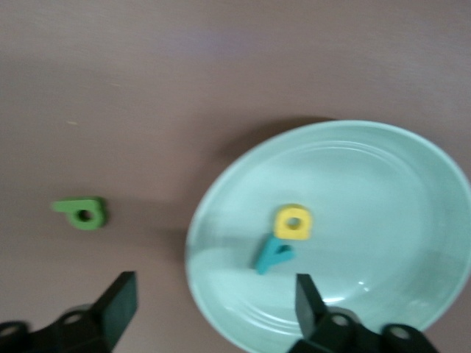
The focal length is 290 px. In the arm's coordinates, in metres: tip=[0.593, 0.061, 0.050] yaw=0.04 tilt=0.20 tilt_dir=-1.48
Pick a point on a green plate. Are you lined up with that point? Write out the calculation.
Green plate: pixel (412, 176)
Spot straight below the gripper: (220, 241)
Offset right in the image ≈ 0.132 m
Offset up in the image ≈ 0.048 m
Image right, in the arm's axes = (cos(yaw), sin(yaw)) = (cos(0.04), sin(0.04)) = (0.999, 0.040)
Image up, in the arm's axes = (-sin(yaw), cos(yaw)) = (-0.040, 0.999)
Move = offset right * image right + offset up * image up = 0.132 * (0.999, 0.040) + 0.048 * (-0.040, 0.999) = (0.130, 0.053) m
Target = tip + move = (0.593, 0.061) + (0.130, 0.053) = (0.723, 0.114) m
Distance to move = sqrt(0.130^2 + 0.053^2) = 0.140 m
Lined up (within 0.02 m)? 0.140 >= 0.02, so no
